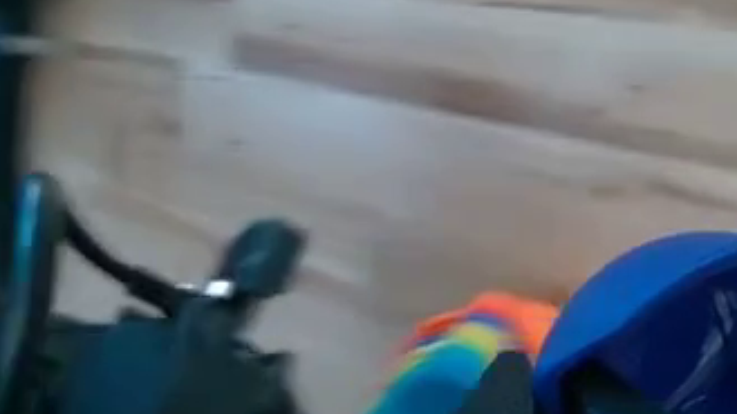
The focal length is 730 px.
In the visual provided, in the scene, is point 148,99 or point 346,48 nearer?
point 346,48

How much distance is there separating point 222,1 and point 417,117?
0.470ft

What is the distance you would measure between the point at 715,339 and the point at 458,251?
0.190 metres

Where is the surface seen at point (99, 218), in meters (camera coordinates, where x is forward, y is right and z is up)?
(0.494, -0.168, -0.008)

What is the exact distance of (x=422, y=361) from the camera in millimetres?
233

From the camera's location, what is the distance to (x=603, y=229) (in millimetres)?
258

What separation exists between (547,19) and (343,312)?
0.165 meters

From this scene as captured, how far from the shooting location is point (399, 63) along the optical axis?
32.0cm

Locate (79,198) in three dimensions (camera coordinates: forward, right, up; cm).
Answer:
(50.9, -18.6, 0.5)

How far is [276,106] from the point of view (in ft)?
1.230

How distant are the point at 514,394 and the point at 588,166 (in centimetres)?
19.1

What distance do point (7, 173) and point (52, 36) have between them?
0.107 meters

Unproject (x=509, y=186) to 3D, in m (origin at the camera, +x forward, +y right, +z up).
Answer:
(0.285, 0.057, 0.008)

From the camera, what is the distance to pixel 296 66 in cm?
36.3

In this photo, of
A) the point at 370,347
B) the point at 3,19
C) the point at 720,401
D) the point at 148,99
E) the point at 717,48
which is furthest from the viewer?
the point at 3,19

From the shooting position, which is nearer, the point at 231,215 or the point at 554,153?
the point at 554,153

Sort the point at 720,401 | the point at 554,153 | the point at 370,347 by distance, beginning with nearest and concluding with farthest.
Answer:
the point at 720,401 → the point at 554,153 → the point at 370,347

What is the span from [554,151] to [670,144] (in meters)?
0.045

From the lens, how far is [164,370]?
201 mm

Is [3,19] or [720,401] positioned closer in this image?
[720,401]

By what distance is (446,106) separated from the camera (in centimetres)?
30.4

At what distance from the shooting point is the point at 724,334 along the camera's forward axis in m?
0.114

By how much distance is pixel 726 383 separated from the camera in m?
0.116
